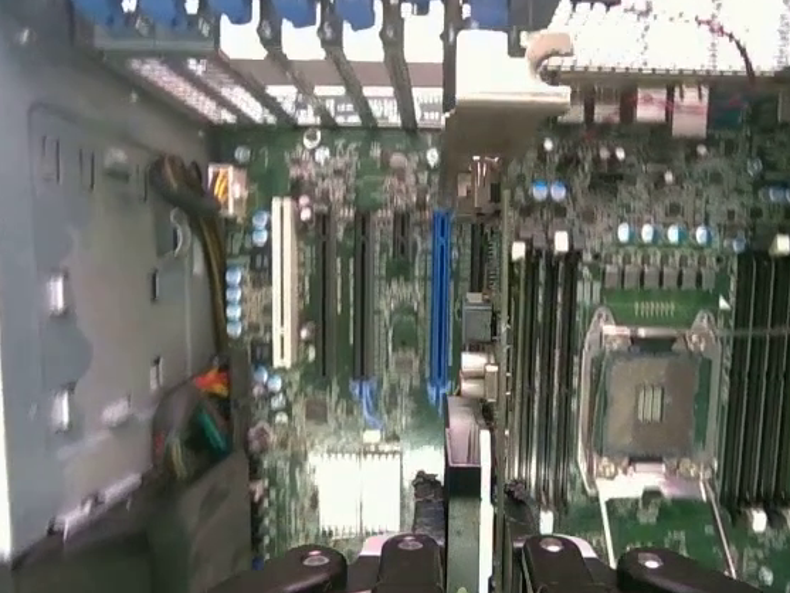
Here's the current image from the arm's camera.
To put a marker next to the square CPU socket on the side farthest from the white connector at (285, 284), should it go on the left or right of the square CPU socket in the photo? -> Right
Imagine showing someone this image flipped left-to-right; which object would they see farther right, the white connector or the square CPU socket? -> The white connector
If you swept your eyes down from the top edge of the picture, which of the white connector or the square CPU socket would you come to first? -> The white connector
